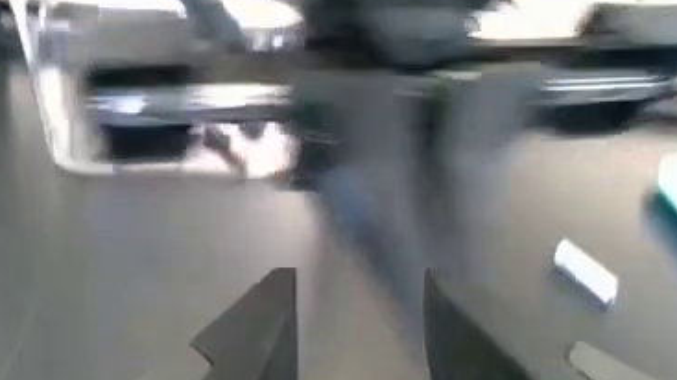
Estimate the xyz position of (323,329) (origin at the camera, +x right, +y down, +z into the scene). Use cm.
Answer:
(-0.8, 7.6, 32.6)

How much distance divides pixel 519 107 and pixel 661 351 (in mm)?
281

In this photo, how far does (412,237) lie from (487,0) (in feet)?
0.22

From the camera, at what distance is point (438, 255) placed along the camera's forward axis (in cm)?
15.2

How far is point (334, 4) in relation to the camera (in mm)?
156

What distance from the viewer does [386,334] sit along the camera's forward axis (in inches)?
13.05

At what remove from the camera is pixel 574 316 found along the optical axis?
14.78 inches

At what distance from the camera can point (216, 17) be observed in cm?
50.7

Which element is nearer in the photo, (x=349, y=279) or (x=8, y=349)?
(x=8, y=349)

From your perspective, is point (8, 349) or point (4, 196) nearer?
point (8, 349)

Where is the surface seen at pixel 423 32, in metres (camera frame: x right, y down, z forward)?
(0.021, -0.040, 0.156)

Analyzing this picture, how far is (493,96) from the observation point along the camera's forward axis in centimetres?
15.2

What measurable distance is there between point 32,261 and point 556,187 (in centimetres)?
38.6

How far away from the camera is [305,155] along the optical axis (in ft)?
0.51

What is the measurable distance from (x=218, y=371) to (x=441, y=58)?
0.11 m

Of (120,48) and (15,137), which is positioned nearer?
(120,48)

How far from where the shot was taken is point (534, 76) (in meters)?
0.17

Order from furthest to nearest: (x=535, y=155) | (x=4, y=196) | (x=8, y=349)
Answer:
(x=535, y=155) > (x=4, y=196) > (x=8, y=349)

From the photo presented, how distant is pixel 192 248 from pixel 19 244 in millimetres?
97

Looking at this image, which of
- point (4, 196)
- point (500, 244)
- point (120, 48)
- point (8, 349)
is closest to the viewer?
point (120, 48)

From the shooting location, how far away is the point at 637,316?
38.6 centimetres

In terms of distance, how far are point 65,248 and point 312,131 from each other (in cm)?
24.5

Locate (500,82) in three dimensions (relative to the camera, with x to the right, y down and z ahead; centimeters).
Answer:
(4.0, -2.7, 15.2)
